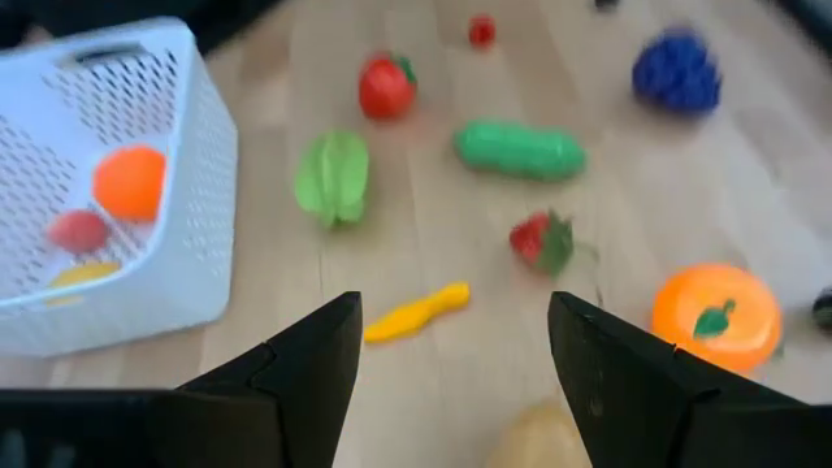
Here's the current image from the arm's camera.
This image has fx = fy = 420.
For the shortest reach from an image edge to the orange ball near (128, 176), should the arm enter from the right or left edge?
left

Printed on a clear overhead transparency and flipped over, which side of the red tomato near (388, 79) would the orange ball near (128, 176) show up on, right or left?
right

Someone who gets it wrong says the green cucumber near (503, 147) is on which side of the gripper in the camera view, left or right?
left

